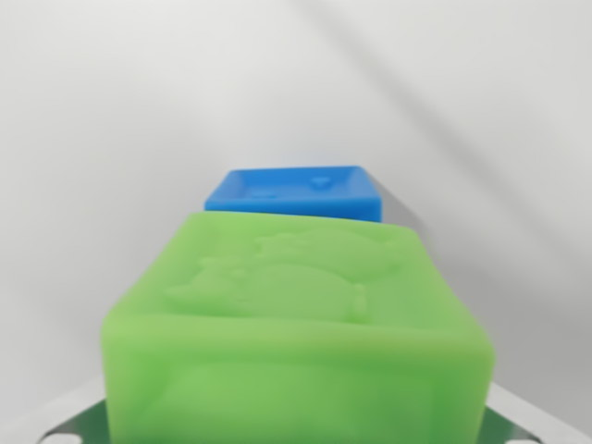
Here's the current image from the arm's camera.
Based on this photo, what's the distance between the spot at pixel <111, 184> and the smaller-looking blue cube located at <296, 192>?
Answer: 8.3 centimeters
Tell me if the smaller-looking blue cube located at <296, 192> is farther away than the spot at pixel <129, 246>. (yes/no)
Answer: No
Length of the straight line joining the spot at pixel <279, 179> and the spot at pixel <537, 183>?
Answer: 10.4 centimeters
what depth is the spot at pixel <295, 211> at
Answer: 14.0 centimeters
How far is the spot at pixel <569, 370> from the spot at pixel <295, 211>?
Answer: 15.9 centimeters
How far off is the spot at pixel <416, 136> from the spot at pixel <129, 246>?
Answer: 12.5 centimeters
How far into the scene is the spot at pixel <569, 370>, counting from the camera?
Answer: 21.3 centimeters
